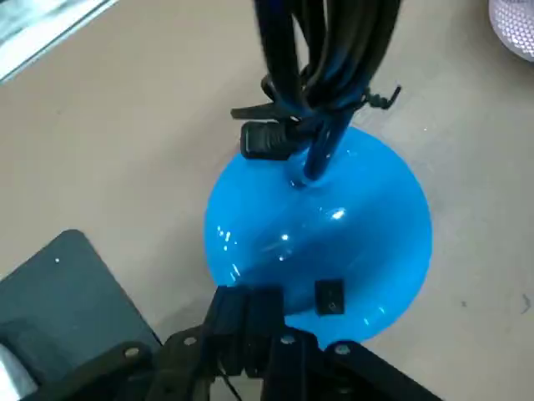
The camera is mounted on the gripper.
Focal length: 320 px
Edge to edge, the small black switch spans 14 mm.
